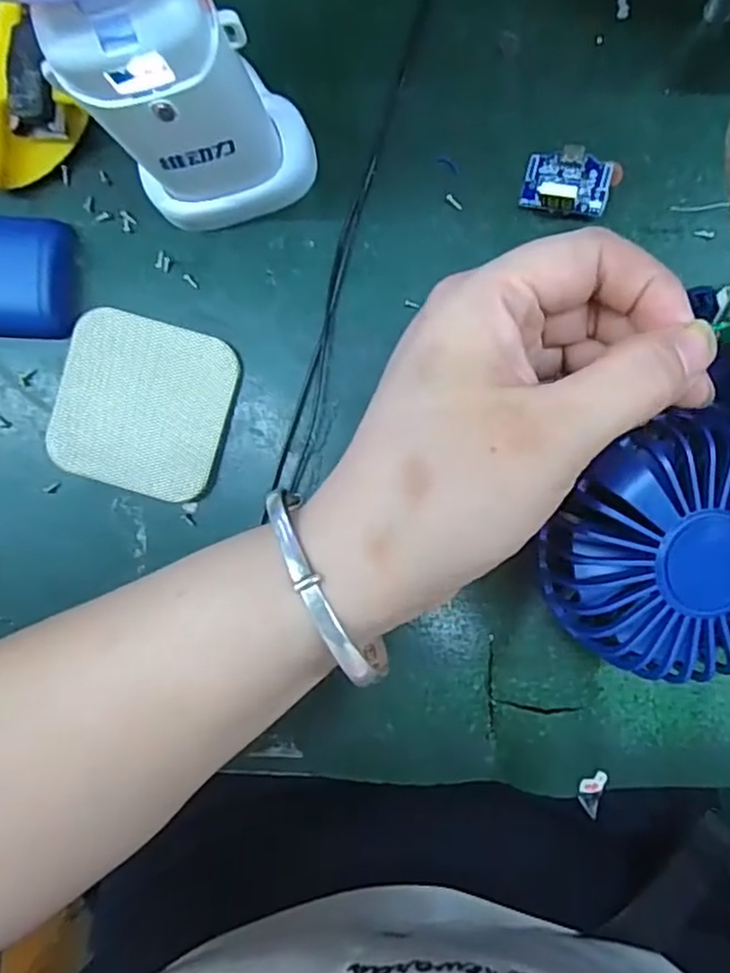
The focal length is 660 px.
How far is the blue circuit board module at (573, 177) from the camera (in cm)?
24.2
